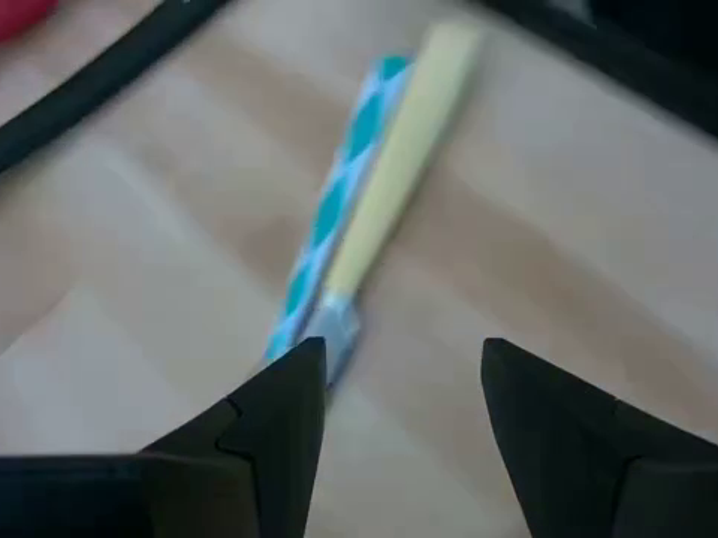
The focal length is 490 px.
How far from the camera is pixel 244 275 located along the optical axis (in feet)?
0.587

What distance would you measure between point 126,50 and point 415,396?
7.61 inches

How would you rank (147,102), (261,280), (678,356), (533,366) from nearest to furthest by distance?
(533,366) → (678,356) → (261,280) → (147,102)

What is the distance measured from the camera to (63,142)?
0.212 meters

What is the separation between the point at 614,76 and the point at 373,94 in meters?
0.089

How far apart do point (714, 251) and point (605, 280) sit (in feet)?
0.116

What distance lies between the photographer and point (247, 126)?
198mm

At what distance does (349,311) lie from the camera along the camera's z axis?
165mm

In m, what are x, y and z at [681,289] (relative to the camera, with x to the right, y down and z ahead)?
(0.103, 0.006, 0.152)

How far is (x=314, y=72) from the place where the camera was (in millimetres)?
200

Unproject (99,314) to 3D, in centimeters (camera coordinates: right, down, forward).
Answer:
(-9.9, 1.7, 18.4)

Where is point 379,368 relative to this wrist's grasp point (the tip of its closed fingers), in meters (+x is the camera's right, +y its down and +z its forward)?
(-0.004, 0.013, 0.052)

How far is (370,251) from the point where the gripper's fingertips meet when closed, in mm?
63

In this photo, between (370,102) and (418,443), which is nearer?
(418,443)

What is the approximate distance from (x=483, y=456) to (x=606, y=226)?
3.40 inches

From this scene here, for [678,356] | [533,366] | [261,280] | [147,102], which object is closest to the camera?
[533,366]

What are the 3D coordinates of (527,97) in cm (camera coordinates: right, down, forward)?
(6.3, -6.4, 18.1)

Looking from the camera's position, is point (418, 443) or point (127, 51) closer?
point (418, 443)

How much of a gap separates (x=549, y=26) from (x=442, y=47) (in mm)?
45

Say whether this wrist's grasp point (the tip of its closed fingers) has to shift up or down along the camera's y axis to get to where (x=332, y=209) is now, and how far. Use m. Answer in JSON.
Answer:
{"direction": "up", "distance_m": 0.041}

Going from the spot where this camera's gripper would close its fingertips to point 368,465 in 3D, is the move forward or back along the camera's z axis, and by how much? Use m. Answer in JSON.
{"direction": "forward", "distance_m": 0.043}

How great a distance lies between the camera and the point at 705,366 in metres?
0.145

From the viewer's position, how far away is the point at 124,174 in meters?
0.201

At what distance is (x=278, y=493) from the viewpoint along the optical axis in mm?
69

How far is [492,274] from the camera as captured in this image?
16.4 centimetres
